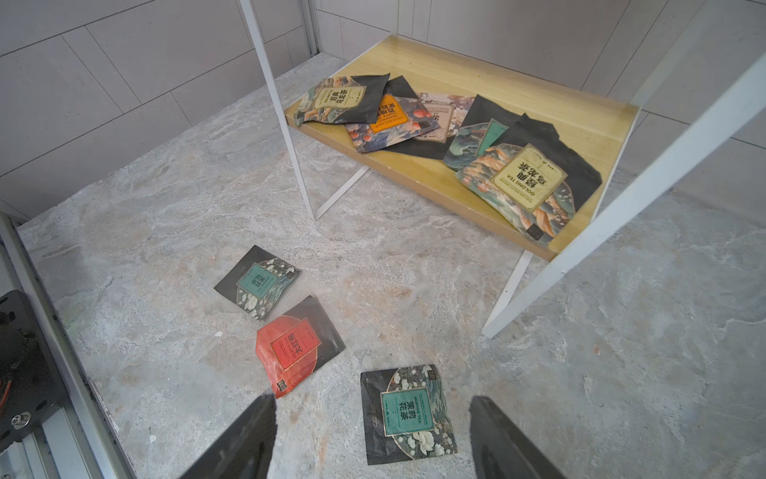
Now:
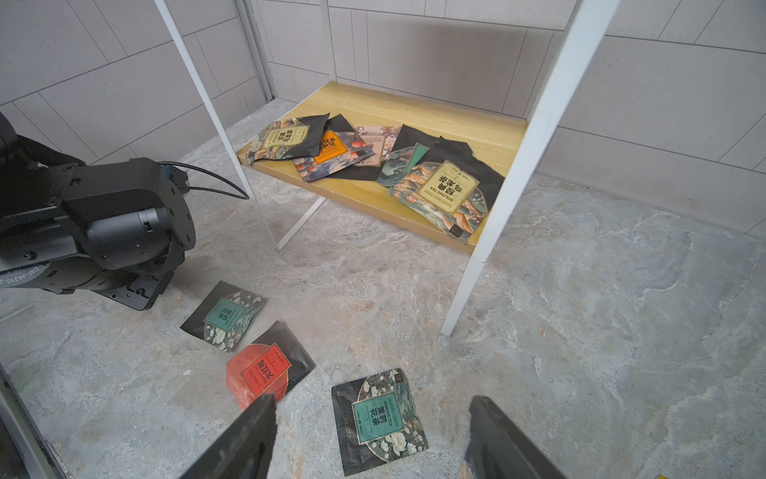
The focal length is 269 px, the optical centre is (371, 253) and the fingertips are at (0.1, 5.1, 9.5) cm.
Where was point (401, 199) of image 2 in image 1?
[472, 185]
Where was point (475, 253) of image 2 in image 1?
[556, 262]
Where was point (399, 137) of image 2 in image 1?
[471, 110]
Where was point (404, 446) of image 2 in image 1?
[432, 446]
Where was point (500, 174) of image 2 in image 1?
[594, 168]
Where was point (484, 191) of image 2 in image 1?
[573, 186]
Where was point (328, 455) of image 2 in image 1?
[353, 440]
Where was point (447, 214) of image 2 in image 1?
[526, 210]
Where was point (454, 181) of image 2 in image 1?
[537, 170]
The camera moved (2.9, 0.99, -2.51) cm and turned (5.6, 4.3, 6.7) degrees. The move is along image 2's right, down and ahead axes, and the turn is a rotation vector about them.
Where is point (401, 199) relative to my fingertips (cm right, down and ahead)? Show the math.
Same point in image 1: (472, 185)
Lens distortion: small
Without the rotation = (472, 185) rotated by (-5.6, -4.3, -6.7) degrees = (441, 204)
Disparity in x = 441 − 401 = 40 px
Pixels from centre = 441 − 371 = 70 px
Depth = (focal length × move right − pixels from centre × move ahead) ÷ disparity = (269 × 2.9 − 70 × (-2.51)) ÷ 40 = (780.1 − (-175.7)) ÷ 40 = 955.8 ÷ 40 = 23.9 cm
Right of the camera ≈ 2.7 cm
Down from the camera ≈ -4.5 cm
Offset = (right, down, depth) − fingertips = (2.7, -4.5, 23.9) − (0.1, 5.1, 9.5) = (2.6, -9.6, 14.4) cm
Between the fingers? no
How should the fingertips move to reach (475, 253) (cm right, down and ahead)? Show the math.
Same point in image 1: (556, 262)
Lens distortion: small
Without the rotation = (556, 262) rotated by (-5.6, -4.3, -6.7) degrees = (530, 268)
Disparity in x = 530 − 475 = 55 px
Pixels from centre = 530 − 371 = 159 px
Depth = (focal length × move right − pixels from centre × move ahead) ÷ disparity = (269 × 2.9 − 159 × (-2.51)) ÷ 55 = (780.1 − (-399.09)) ÷ 55 = 1179.19 ÷ 55 = 21.4 cm
Right of the camera = (x − centre x) × depth ÷ focal length = (475 − 371) × 21.4 ÷ 269 = 8.3 cm
Down from the camera = (y − centre y) × depth ÷ focal length = (253 − 253) × 21.4 ÷ 269 = 0.0 cm
Offset = (right, down, depth) − fingertips = (8.3, 0.0, 21.4) − (0.1, 5.1, 9.5) = (8.2, -5.1, 11.9) cm
Between the fingers? no
